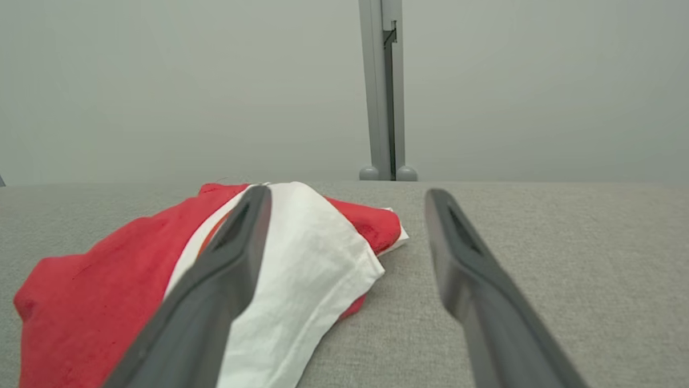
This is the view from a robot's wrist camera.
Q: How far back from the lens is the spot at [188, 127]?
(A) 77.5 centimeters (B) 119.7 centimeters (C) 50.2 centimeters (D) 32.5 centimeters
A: (A) 77.5 centimeters
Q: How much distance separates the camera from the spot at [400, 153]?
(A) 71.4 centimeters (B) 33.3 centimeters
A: (A) 71.4 centimeters
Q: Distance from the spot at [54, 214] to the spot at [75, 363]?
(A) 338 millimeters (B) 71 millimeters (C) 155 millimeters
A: (A) 338 millimeters
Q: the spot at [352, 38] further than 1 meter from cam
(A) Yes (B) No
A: (B) No
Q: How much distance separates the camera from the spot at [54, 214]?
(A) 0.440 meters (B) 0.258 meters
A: (A) 0.440 meters
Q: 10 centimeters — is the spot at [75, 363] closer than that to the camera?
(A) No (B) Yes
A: (A) No
